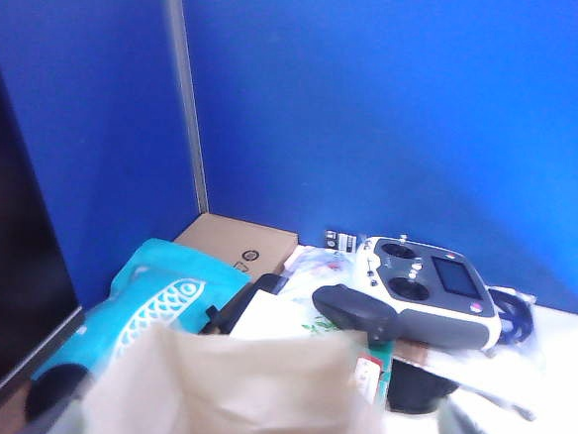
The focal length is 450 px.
Report the depth value at point x=575, y=201. A rough figure will do. Approx. 511 millimetres
I'd like to know the distance between point x=155, y=401 and point x=407, y=199. A rough figure will do. Approx. 450 millimetres
I want to know how far point x=407, y=199 is from the camera. A rough figure will do. Approx. 591 millimetres
depth of point x=443, y=323
A rough figure will do. Approx. 464 millimetres
